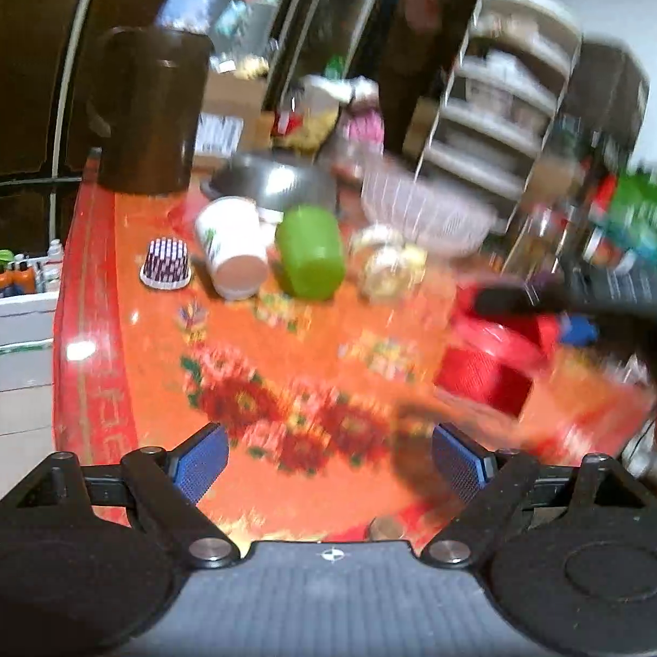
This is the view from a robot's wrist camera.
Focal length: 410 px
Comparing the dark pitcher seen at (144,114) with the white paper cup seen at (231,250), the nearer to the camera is the white paper cup.
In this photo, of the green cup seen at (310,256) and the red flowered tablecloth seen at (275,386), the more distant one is the green cup.
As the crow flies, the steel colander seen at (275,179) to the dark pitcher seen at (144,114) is 22 cm.
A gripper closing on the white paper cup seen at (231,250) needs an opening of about 6 cm.
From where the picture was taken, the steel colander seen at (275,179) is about 57 cm away.
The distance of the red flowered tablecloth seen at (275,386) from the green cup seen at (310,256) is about 14 cm.
